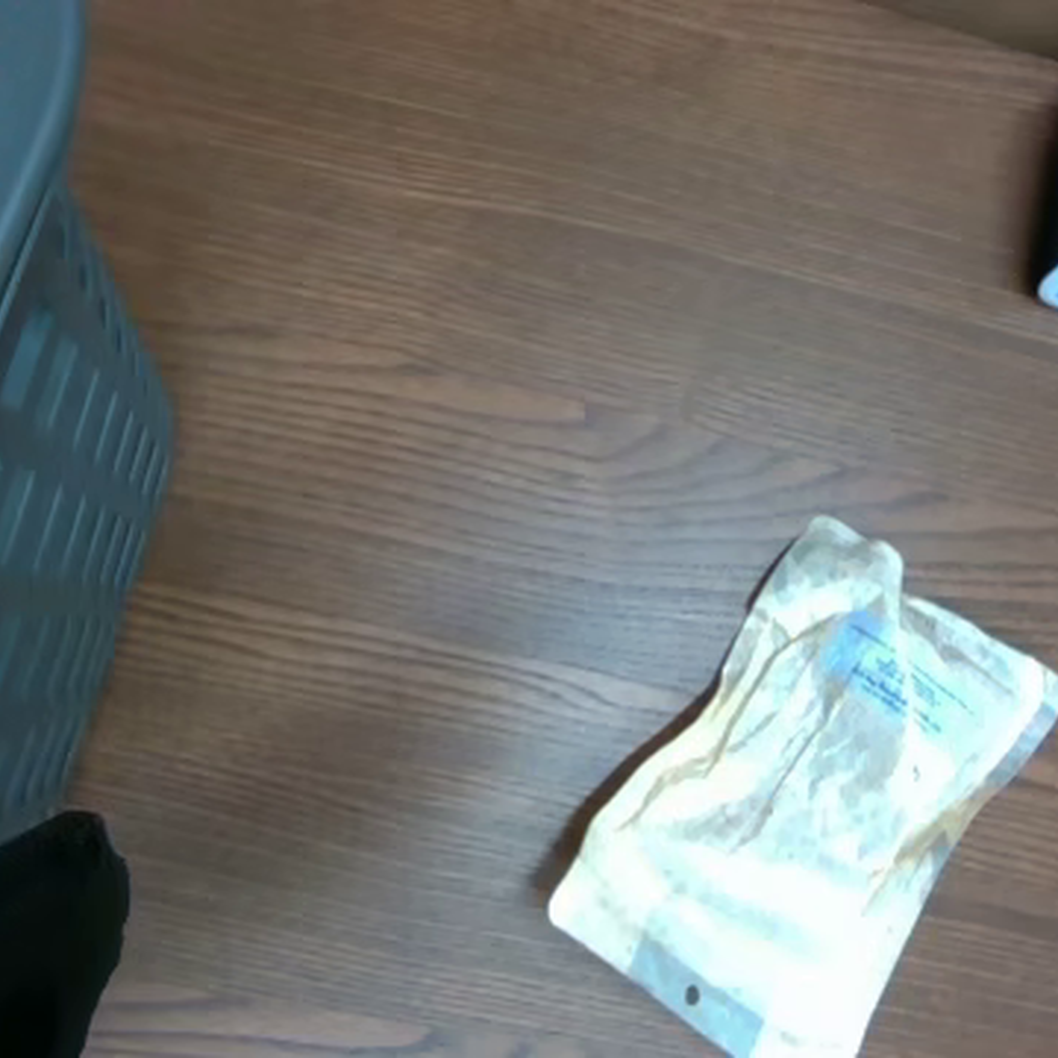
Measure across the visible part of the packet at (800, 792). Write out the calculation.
Real span: about 12.3 cm
Edges: (698, 719), (929, 886)
Span in the image = sqrt((929 - 698)^2 + (886 - 719)^2) = 285 px
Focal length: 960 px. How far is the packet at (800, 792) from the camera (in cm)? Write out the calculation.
Distance = focal length * real span / span in the image = 960 * 12.3 / 285 = 41.4 cm
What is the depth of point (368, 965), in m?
0.409
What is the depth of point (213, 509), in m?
0.425
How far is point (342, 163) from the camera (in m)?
0.456
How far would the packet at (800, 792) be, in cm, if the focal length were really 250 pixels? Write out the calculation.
Distance = focal length * real span / span in the image = 250 * 12.3 / 285 = 10.8 cm
